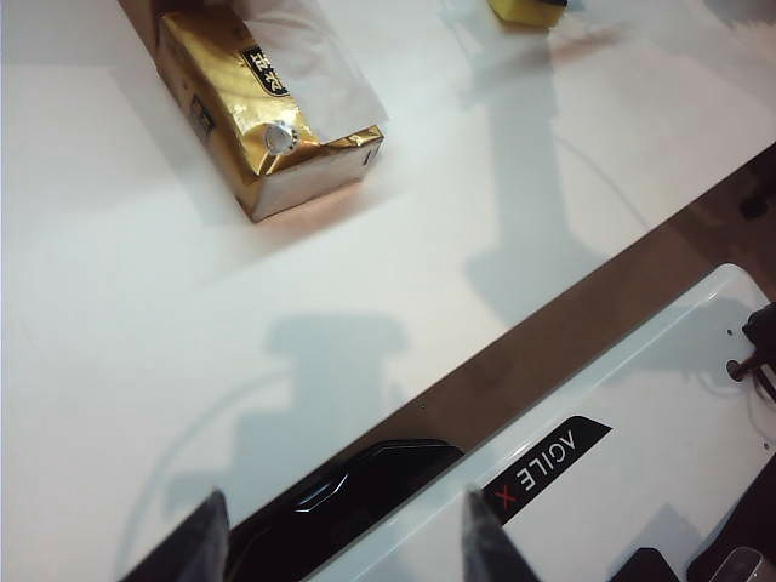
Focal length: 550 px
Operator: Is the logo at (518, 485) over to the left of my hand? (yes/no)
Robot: No.
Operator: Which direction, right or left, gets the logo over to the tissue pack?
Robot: Left.
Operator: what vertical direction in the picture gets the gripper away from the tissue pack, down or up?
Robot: Down.
